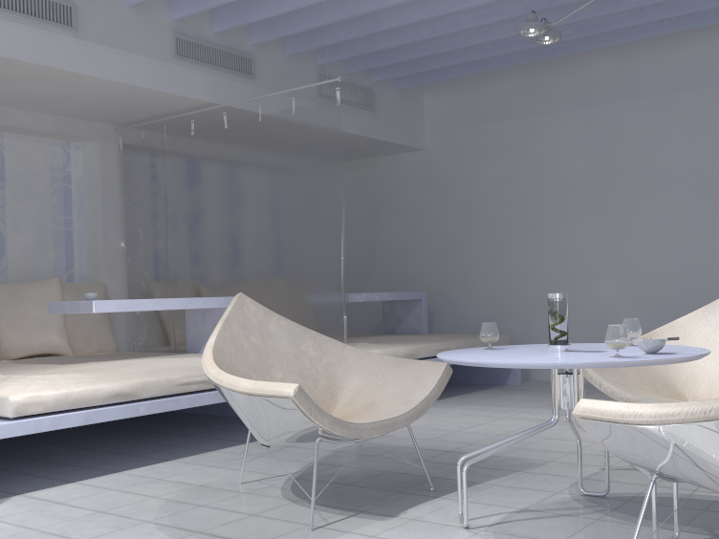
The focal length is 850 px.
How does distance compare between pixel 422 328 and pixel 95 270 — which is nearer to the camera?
pixel 95 270

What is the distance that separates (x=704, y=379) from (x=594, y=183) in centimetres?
334

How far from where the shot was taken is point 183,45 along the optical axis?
17.2 feet

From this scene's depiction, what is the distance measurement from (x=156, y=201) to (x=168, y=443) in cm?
206

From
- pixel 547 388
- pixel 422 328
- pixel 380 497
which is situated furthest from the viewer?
pixel 422 328

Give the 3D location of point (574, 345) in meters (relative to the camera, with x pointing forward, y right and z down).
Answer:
(2.95, 0.75, 0.26)

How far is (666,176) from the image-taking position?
629 centimetres

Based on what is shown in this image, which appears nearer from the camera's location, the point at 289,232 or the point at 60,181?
the point at 289,232

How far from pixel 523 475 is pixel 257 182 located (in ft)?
8.69

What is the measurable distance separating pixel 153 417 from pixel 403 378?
2.63 m

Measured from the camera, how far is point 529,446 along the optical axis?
13.0 ft

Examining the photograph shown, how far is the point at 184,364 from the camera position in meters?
4.32

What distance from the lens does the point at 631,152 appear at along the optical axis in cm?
645

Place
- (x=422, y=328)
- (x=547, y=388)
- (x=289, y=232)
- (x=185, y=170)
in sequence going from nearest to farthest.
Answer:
(x=289, y=232) → (x=185, y=170) → (x=547, y=388) → (x=422, y=328)

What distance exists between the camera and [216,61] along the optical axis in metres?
5.48

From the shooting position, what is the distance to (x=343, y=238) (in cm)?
485

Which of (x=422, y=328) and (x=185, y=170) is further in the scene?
(x=422, y=328)

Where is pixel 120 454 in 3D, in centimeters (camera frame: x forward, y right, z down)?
(406, -115, 90)

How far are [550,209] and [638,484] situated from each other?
3939 mm

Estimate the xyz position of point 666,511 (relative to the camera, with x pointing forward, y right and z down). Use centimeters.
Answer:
(274, 99, 78)

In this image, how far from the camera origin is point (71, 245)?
595 centimetres

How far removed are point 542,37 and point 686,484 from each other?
3.06 meters

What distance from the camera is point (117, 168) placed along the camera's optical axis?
6056mm
